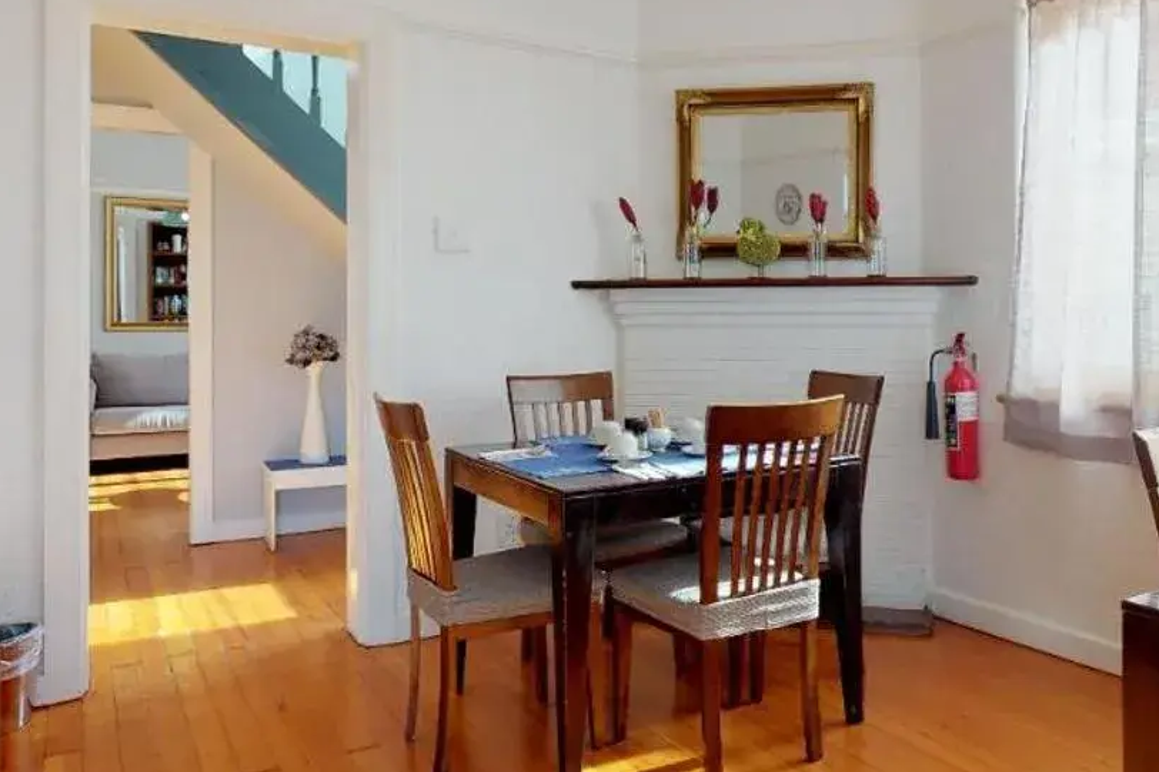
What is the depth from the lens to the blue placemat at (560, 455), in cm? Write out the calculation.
Edge pixels: (497, 458), (601, 449)
Physical span parallel to the image plane ≈ 27.6 cm
Span in pixels = sqrt((601 - 497)^2 + (458 - 449)^2) = 104 px
Focal length ≈ 1100 px
Depth = focal length * physical span / span in pixels = 1100 * 27.6 / 104 = 291.9 cm
